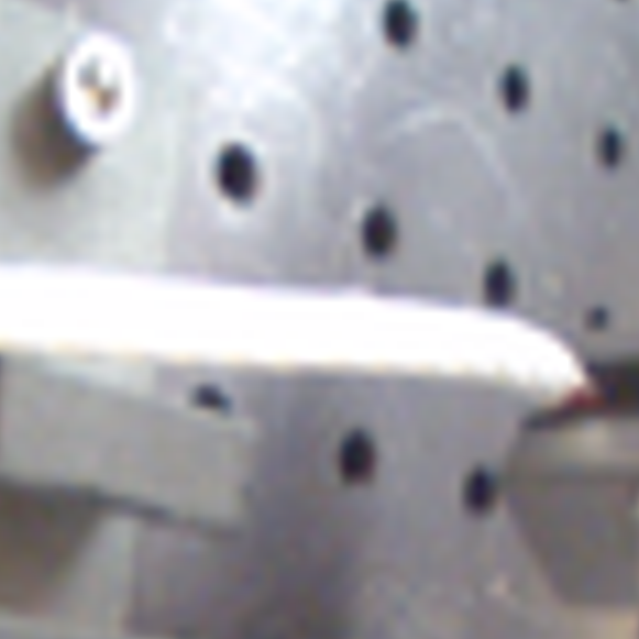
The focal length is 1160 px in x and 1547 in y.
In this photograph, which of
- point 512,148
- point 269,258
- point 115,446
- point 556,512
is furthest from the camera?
point 512,148

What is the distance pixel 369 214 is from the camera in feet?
0.565

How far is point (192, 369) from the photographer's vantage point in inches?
5.79

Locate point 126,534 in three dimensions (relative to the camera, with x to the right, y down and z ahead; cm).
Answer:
(-2.3, 1.9, 13.6)

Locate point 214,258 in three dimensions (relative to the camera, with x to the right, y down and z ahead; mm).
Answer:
(-13, -6, 149)

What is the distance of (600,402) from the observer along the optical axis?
13.9 centimetres

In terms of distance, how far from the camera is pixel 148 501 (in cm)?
11.1

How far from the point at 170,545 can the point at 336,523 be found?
0.026m

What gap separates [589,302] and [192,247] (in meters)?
0.077

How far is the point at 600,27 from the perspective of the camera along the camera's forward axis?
0.199 meters

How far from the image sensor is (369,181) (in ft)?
0.544

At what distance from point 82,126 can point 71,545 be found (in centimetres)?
3.6

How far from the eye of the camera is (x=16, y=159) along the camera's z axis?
0.131 meters

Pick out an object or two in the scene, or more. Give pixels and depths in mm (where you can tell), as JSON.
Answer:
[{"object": "cable", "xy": [93, 313]}, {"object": "slotted grey fixture", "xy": [60, 633], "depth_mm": 105}]

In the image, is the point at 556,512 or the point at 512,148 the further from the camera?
the point at 512,148

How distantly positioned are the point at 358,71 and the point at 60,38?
0.156 ft

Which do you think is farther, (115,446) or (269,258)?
(269,258)

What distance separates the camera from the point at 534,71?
18.8 cm
